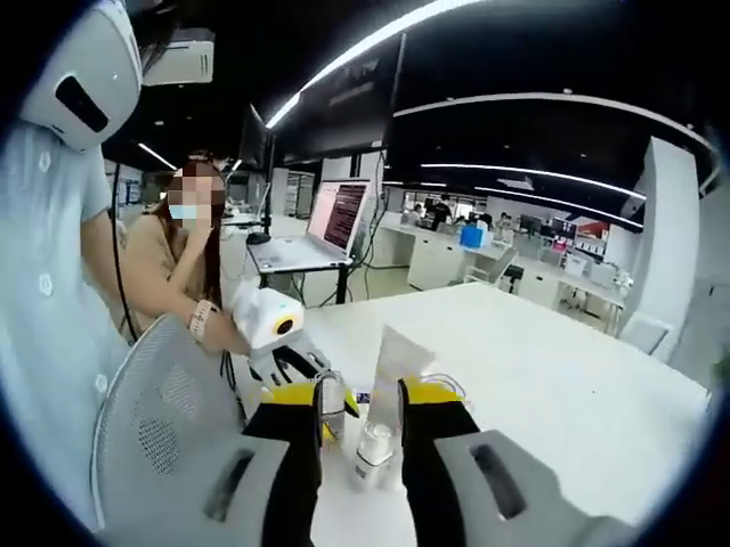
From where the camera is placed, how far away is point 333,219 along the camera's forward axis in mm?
756

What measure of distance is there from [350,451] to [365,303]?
50.5 cm

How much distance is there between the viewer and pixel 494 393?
36.3 centimetres

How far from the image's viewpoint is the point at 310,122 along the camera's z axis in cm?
71.3

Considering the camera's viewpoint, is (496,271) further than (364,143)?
Yes

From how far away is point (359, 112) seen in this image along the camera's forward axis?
50.1 centimetres

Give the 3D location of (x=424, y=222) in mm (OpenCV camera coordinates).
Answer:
(1149, -941, 4269)

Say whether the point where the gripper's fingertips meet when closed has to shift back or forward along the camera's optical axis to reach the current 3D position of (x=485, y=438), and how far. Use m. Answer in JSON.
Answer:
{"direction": "back", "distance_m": 0.079}

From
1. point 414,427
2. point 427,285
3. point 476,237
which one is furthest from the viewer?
point 427,285

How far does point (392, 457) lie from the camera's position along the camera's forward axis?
0.177 meters

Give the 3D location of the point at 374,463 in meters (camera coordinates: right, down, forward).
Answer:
(0.011, 0.170, 0.166)

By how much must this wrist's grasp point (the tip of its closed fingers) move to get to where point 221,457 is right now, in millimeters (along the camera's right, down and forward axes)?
(-49, -6, -86)

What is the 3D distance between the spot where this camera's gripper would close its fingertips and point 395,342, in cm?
7.8

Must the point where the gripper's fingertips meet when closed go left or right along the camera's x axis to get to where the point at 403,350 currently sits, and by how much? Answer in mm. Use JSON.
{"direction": "right", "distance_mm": 23}

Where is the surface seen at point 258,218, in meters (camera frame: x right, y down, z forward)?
(-0.672, -0.360, 1.426)

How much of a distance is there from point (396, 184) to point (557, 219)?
351.6 centimetres

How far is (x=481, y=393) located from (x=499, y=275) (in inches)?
71.39

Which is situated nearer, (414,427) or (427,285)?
(414,427)

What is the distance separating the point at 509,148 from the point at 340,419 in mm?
4396

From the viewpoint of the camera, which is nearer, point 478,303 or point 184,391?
point 184,391

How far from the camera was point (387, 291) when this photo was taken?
298.7 cm

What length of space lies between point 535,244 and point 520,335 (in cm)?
387.0

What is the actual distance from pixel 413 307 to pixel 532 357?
1.306ft

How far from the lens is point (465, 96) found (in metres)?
2.111

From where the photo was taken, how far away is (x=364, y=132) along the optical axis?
49.3 cm

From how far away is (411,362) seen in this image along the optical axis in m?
0.189

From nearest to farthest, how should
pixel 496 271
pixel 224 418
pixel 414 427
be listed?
pixel 414 427, pixel 224 418, pixel 496 271
